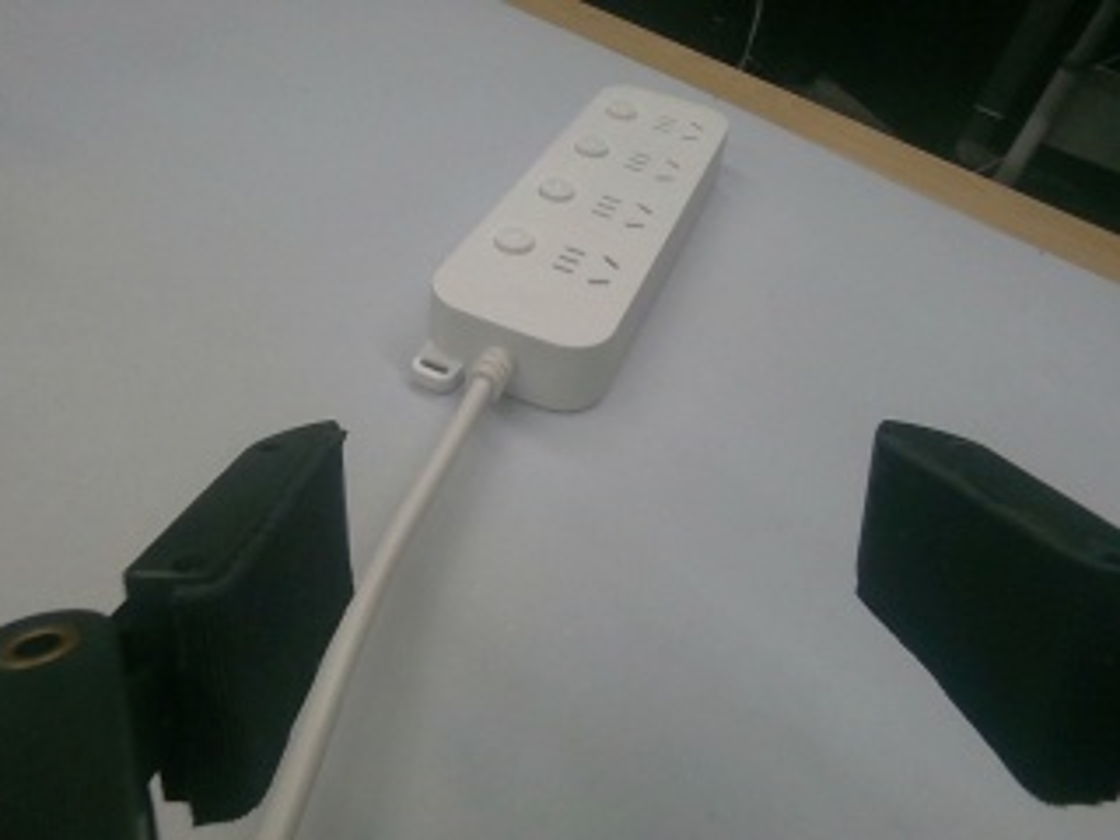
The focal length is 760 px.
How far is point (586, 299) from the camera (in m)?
0.263
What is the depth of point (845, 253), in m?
0.359
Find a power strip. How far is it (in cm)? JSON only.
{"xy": [551, 281], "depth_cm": 26.9}
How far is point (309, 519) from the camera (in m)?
0.083
